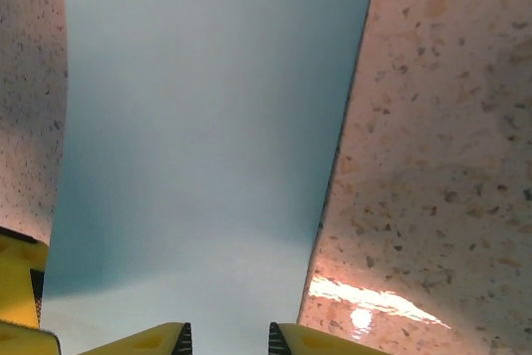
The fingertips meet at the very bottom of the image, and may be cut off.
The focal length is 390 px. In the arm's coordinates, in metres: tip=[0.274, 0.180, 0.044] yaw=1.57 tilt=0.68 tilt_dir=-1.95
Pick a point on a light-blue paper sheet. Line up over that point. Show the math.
Light-blue paper sheet: pixel (213, 60)
Where the gripper would land: (301, 285)
Error right in the picture ~ -0.032 m
Error up in the picture ~ 0.069 m
Picture right, in the arm's axes = (cos(yaw), sin(yaw)) = (cos(1.57), sin(1.57)) = (0.001, 1.000)
Picture up, in the arm's axes = (-sin(yaw), cos(yaw)) = (-1.000, 0.001)
Move = error right * picture right + error up * picture up = -0.032 * (0.001, 1.000) + 0.069 * (-1.000, 0.001) = (-0.069, -0.032) m
Target = tip + move = (0.274, 0.180) + (-0.069, -0.032) = (0.205, 0.148) m
Distance to move = sqrt((-0.069)**2 + (-0.032)**2) = 0.076 m
Lined up to begin with (within 0.02 m)? 0.076 >= 0.02, so no
